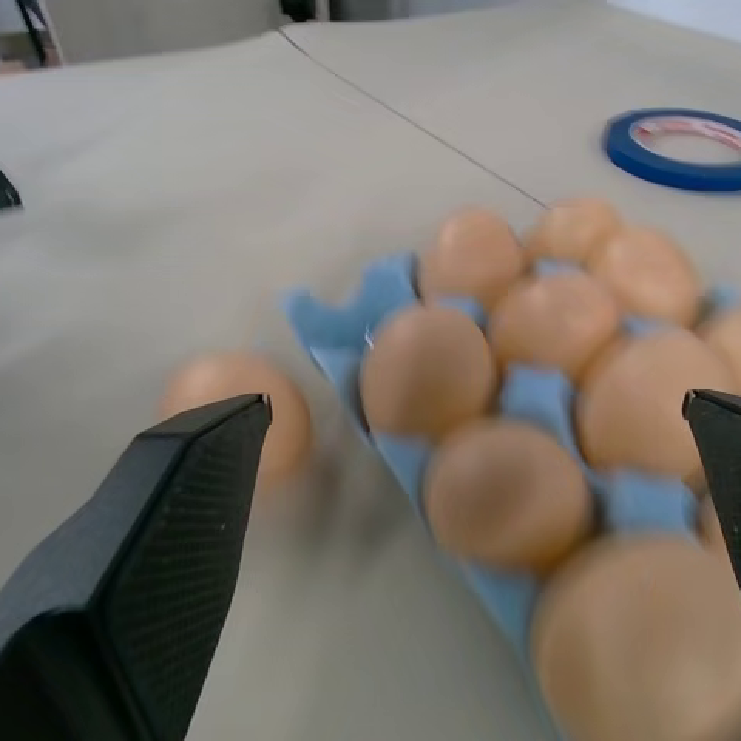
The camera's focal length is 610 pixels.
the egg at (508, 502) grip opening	42 mm
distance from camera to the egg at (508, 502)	143 mm
